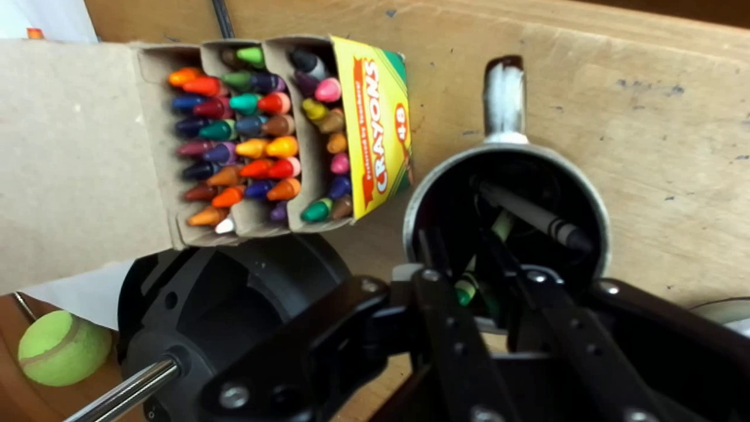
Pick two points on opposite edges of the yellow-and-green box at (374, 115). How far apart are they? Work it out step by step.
Actual size ≈ 7.3 cm
Opposite edges: (366, 44), (385, 201)
Apparent size = √((385 − 366)² + (201 − 44)²) = 158 px
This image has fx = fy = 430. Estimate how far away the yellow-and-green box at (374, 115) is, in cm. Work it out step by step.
Depth = focal length × actual size ÷ apparent size = 430 × 7.3 ÷ 158 = 19.9 cm
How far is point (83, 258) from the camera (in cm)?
14.1
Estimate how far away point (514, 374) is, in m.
0.090
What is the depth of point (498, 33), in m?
0.220
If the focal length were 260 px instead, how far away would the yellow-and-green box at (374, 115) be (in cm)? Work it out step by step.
Depth = focal length × actual size ÷ apparent size = 260 × 7.3 ÷ 158 = 12.0 cm
